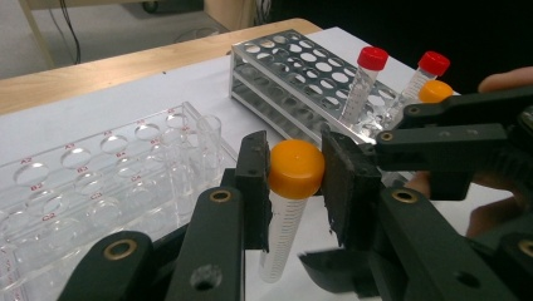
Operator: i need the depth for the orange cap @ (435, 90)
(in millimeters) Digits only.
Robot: 198
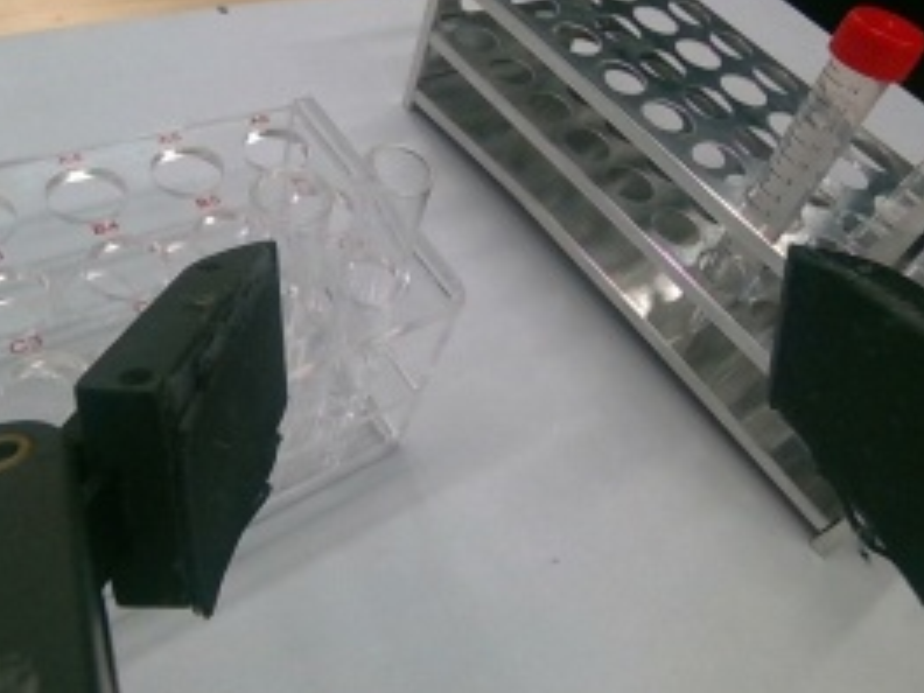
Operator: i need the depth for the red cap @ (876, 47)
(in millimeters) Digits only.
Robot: 191
